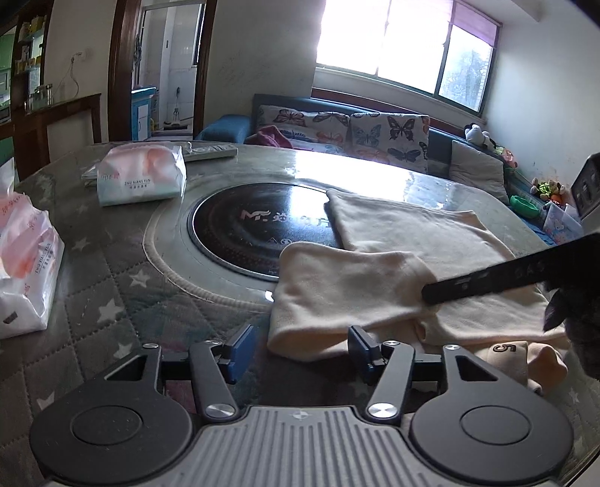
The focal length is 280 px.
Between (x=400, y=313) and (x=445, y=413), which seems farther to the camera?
(x=400, y=313)

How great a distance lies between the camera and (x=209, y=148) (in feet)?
1.590

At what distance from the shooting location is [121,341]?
6.34 inches

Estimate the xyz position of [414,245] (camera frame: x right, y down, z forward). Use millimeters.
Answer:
(138, -22, 323)

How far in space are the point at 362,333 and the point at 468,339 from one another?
0.413 feet

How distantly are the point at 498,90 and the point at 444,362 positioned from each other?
351.9 centimetres

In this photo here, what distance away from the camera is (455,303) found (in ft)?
0.777

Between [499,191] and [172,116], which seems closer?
[499,191]

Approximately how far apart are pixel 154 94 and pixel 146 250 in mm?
3999

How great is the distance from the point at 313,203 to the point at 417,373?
321 millimetres

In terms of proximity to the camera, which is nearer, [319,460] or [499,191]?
[319,460]

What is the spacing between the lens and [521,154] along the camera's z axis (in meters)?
1.927

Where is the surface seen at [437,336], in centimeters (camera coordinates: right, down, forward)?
(9.9, 5.3, 18.3)

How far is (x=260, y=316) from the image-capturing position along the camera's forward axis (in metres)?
0.207

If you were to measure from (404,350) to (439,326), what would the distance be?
0.111 metres

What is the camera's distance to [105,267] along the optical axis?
0.215 metres

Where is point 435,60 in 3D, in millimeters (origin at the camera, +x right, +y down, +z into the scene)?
(1417, -2169, 2115)

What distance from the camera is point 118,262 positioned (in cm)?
22.4

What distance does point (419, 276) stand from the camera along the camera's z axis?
0.218m

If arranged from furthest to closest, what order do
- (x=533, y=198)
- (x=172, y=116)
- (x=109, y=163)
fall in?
(x=172, y=116)
(x=533, y=198)
(x=109, y=163)

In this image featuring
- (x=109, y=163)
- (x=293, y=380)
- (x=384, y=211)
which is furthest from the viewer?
(x=384, y=211)

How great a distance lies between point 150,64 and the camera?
2.748 meters

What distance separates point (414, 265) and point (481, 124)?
3344mm
